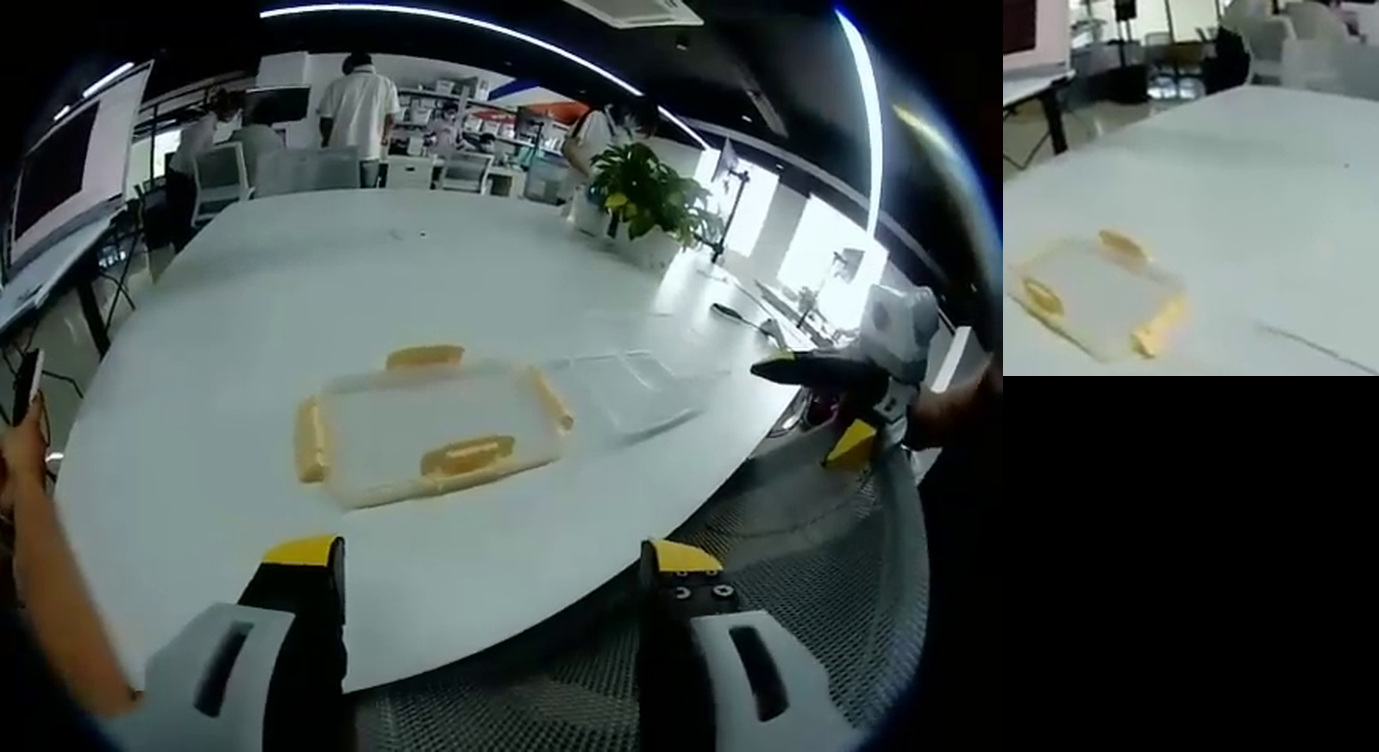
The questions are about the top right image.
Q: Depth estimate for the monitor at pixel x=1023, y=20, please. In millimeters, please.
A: Looks like 786 mm.
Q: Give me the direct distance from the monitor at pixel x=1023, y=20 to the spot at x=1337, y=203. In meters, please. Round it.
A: I'd say 0.73 m.
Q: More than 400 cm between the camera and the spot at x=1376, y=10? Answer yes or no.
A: no
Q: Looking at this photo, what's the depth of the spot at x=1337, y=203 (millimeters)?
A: Roughly 495 mm.
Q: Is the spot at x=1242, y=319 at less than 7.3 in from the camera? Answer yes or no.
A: no
